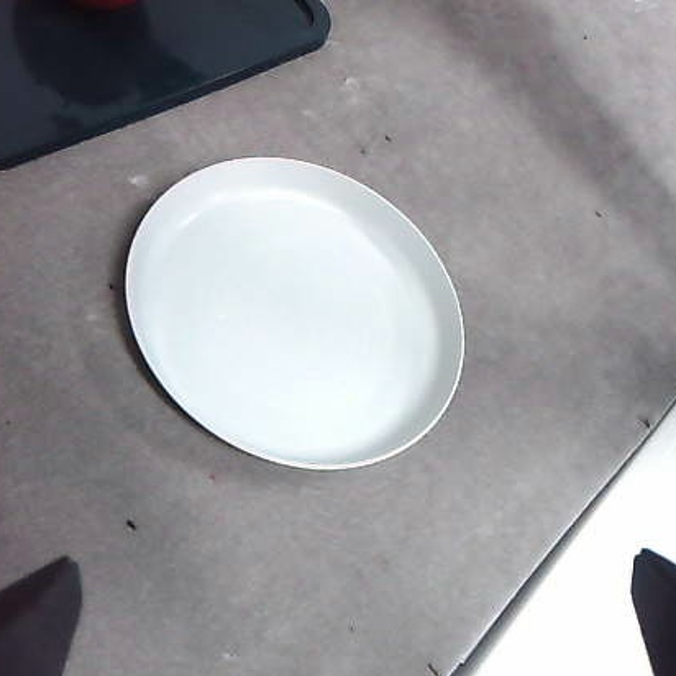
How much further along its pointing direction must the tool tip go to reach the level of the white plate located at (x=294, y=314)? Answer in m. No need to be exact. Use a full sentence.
Moving straight along its axis, the tool tip reaches the level of the white plate located at (x=294, y=314) after 0.29 meters.

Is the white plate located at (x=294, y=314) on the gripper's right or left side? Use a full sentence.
Measured against the claw, the white plate located at (x=294, y=314) lies left.

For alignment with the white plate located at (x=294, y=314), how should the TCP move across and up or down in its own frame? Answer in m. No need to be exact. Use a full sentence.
It's 0.04 meters to the left and 0.03 meters down in the gripper's frame.

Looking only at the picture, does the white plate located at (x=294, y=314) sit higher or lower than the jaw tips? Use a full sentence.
In the picture, the white plate located at (x=294, y=314) appears higher than the jaw tips.

